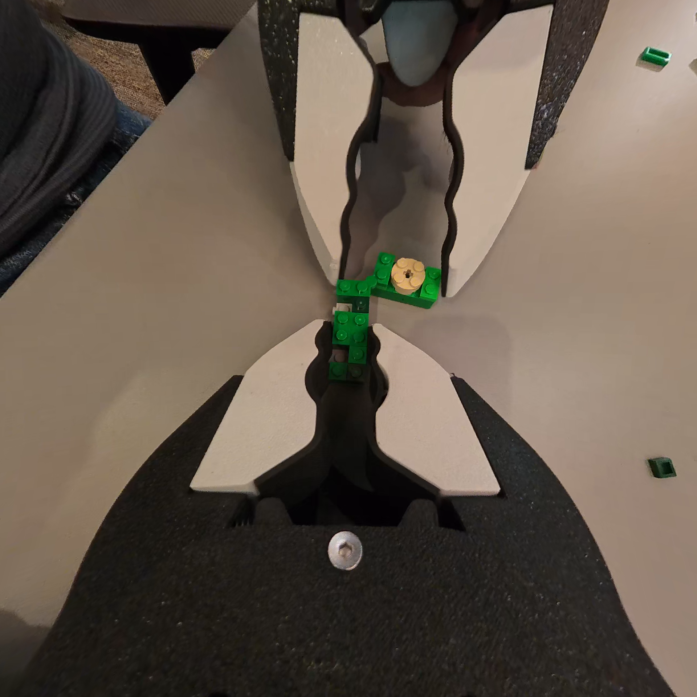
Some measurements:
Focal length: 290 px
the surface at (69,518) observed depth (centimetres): 12.9
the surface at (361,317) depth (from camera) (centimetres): 13.2
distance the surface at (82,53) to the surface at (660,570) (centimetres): 188.6
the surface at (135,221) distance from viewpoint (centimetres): 16.4
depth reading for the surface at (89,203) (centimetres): 16.6
